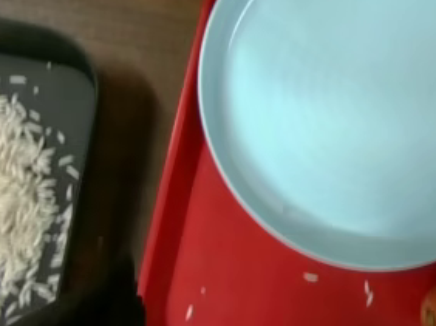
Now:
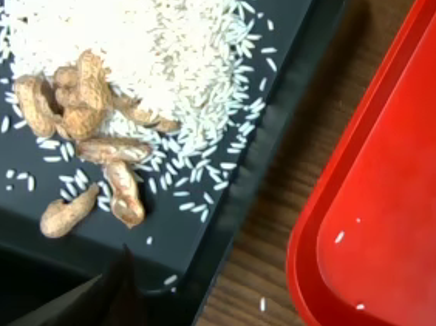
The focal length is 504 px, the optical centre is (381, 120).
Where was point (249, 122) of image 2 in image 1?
[66, 231]
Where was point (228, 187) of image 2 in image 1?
[58, 298]
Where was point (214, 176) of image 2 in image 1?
[43, 293]
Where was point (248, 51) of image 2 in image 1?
[45, 167]
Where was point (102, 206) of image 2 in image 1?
out of view
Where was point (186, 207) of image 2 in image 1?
out of view
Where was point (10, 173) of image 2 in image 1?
out of view
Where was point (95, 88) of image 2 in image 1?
out of view
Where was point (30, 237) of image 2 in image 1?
out of view
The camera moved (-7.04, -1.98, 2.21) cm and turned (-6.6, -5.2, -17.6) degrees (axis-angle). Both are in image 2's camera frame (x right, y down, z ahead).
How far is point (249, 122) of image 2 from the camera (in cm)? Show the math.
Same point in image 1: (66, 231)
Lens distortion: too large to triangulate
Estimated depth ≈ 22.1 cm
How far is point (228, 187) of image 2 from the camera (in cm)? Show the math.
Same point in image 1: (58, 298)
Lens distortion: too large to triangulate
Estimated depth ≈ 22.3 cm
